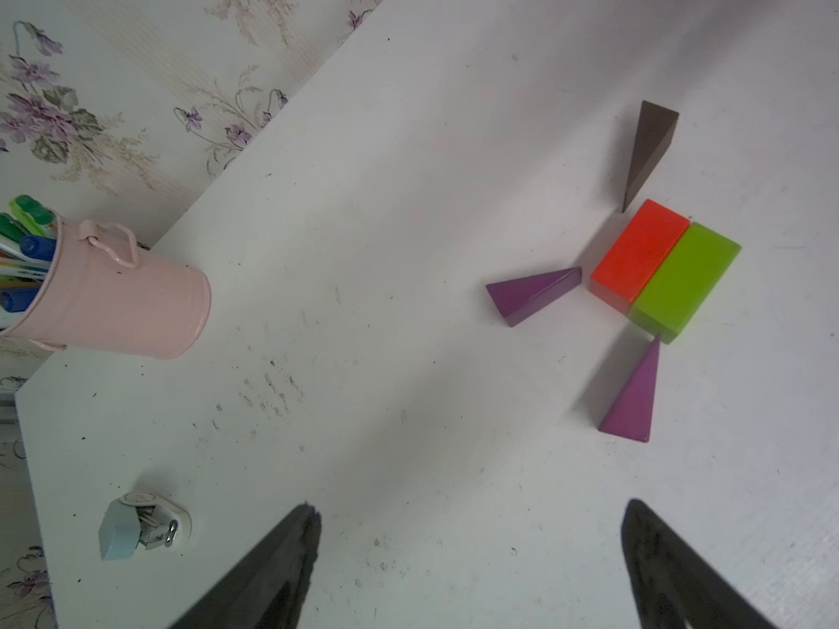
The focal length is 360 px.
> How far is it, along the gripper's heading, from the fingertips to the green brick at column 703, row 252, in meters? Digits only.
0.139
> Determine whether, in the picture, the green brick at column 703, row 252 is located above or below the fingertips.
above
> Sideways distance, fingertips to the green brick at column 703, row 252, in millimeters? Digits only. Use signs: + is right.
+135
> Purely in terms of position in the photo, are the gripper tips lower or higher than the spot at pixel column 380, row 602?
higher
